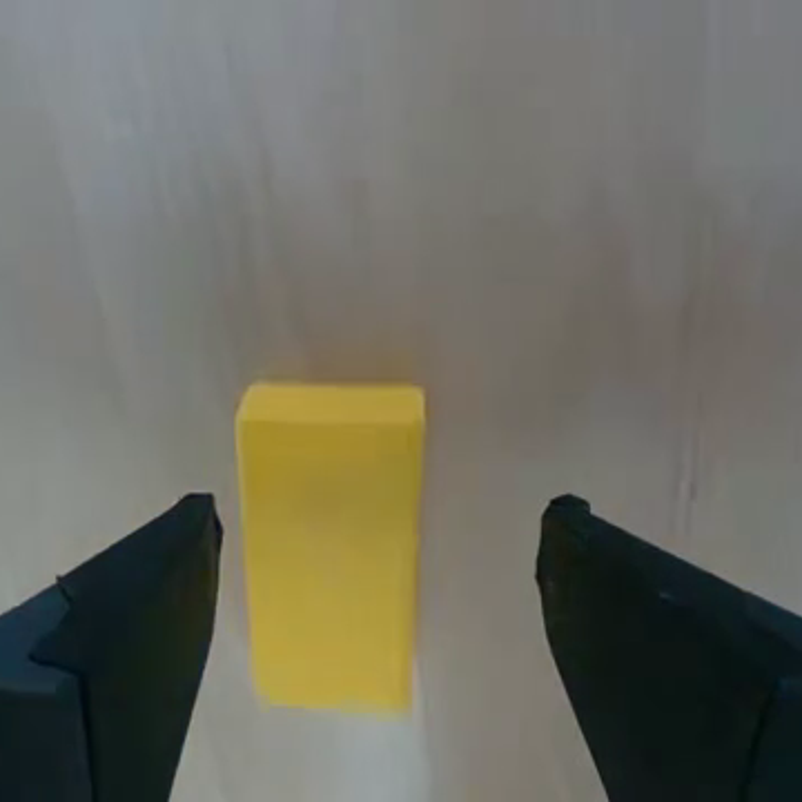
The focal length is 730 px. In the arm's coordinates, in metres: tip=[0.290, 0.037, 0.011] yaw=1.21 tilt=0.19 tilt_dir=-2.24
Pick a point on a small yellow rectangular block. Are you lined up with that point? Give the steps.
Small yellow rectangular block: pixel (330, 542)
Going straight down, the gripper lands at: (379, 527)
Error right in the picture ~ -0.007 m
Error up in the picture ~ -0.003 m
Picture right, in the arm's axes = (cos(yaw), sin(yaw)) = (cos(1.21), sin(1.21)) = (0.353, 0.936)
Picture up, in the arm's axes = (-sin(yaw), cos(yaw)) = (-0.936, 0.353)
Move = error right * picture right + error up * picture up = -0.007 * (0.353, 0.936) + (-0.003) * (-0.936, 0.353) = (0.000, -0.008) m
New position = tip + move = (0.290, 0.037) + (0.000, -0.008) = (0.290, 0.029) m
Distance to move = sqrt(0.000**2 + (-0.008)**2) = 0.008 m
Lined up (within 0.02 m)? 0.008 < 0.02, so yes
